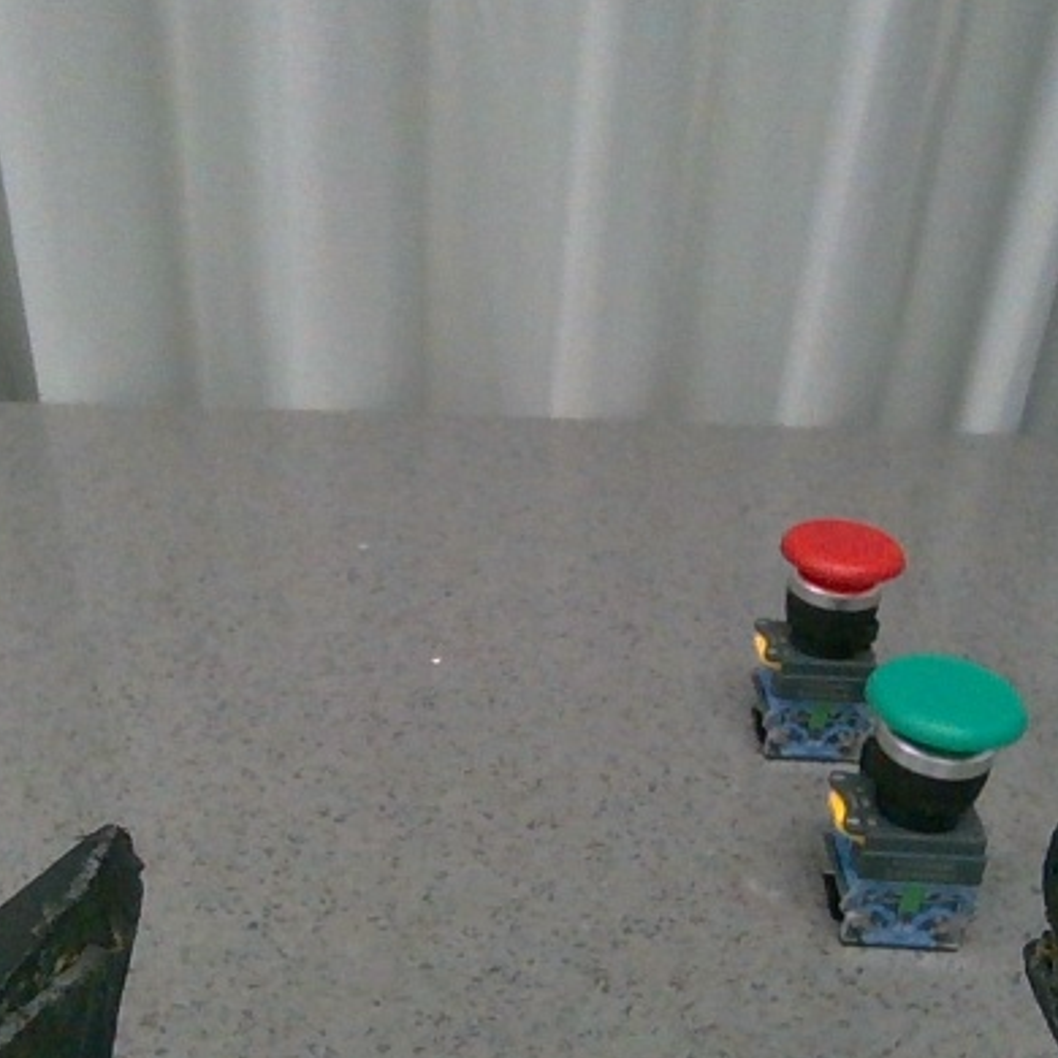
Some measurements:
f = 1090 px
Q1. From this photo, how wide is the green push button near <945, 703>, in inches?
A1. About 1.4 inches.

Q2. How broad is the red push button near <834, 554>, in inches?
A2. About 1.4 inches.

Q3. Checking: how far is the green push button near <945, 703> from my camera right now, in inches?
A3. About 10.2 inches.

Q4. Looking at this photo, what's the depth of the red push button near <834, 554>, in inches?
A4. About 13.3 inches.

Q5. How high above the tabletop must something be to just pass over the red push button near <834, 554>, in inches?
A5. About 3.0 inches.

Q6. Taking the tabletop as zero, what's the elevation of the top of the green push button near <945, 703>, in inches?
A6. About 3.1 inches.

